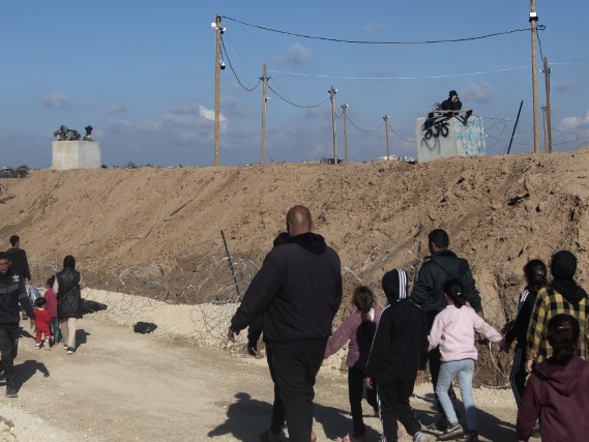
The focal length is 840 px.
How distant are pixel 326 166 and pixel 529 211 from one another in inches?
423

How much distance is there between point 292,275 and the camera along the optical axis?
6.24m

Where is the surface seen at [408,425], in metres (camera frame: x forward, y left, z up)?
(7.01, -0.96, -1.73)

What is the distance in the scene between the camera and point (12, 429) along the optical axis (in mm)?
8469

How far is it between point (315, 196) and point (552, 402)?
17.5 metres

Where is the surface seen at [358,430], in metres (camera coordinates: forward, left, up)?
(7.67, -0.60, -1.92)

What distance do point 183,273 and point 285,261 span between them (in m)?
13.6

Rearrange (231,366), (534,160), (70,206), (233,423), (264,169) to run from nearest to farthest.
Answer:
(233,423) → (231,366) → (534,160) → (264,169) → (70,206)

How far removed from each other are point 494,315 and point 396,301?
16.0ft

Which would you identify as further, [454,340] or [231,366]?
[231,366]

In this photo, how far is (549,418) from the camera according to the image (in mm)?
4806

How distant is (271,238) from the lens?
20.6 metres

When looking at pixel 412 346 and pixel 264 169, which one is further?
pixel 264 169

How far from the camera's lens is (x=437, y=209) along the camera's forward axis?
1703 centimetres

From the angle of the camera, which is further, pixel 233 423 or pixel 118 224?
pixel 118 224

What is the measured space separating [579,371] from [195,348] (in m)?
9.05

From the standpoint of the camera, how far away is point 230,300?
14.0 metres

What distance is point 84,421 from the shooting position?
349 inches

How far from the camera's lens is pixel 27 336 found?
1390cm

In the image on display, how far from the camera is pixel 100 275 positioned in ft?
70.8

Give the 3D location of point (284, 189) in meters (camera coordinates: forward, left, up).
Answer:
(23.35, 0.27, 0.86)

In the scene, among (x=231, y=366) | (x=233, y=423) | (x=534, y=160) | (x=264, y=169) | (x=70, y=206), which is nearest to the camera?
(x=233, y=423)

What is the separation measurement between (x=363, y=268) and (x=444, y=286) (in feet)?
23.4
